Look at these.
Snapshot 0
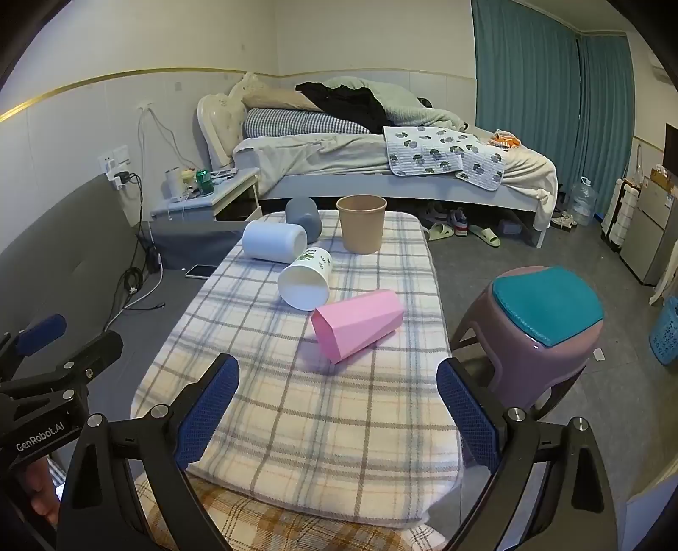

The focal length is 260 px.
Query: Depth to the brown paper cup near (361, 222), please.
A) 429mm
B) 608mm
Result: A
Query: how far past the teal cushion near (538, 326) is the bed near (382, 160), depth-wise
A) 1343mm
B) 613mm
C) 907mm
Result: C
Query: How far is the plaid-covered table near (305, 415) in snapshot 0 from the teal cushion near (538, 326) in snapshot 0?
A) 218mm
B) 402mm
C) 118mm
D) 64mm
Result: B
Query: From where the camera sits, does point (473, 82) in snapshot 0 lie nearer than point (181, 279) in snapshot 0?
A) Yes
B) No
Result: B
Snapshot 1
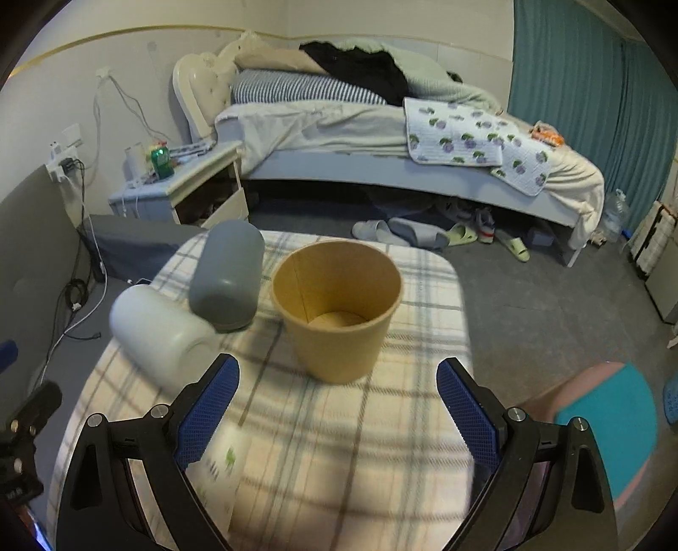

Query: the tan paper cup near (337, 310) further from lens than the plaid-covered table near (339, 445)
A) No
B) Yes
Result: B
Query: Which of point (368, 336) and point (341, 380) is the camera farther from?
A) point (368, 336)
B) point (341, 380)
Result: B
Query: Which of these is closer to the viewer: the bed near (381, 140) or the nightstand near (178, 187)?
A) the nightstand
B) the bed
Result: A
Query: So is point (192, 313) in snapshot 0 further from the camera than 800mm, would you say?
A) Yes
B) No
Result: B
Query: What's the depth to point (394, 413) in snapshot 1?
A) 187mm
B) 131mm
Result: A
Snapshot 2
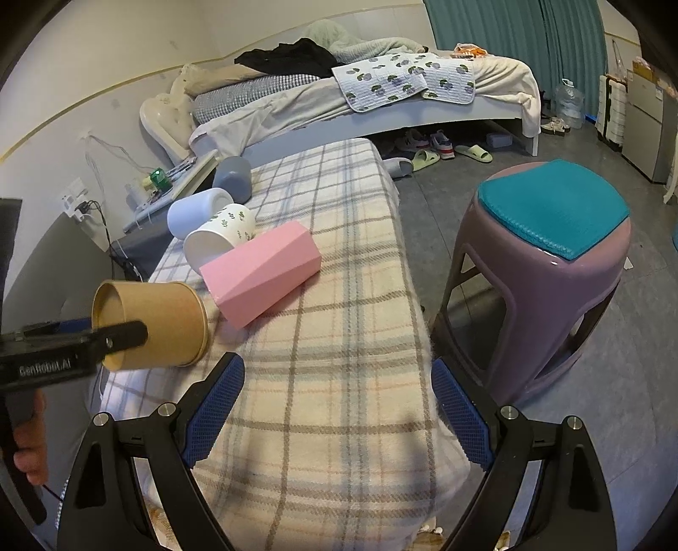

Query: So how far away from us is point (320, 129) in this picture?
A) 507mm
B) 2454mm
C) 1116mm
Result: C
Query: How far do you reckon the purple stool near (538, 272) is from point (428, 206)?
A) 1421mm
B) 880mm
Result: B
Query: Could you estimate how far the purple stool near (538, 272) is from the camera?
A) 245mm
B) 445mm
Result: A
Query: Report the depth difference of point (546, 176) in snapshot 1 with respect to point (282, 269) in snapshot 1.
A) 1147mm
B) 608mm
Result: B
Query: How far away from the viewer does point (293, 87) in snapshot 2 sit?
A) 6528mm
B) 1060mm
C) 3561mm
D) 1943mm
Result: B
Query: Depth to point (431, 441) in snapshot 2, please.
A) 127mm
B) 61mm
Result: A
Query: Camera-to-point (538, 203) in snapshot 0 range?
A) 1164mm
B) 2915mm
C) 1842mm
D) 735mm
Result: A
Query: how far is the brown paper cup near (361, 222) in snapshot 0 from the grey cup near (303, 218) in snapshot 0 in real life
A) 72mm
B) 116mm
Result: B
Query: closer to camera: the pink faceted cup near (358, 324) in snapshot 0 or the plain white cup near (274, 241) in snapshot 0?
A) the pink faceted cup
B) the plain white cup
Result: A
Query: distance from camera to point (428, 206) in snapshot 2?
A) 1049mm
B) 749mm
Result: A
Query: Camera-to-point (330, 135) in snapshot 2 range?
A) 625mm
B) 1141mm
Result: B
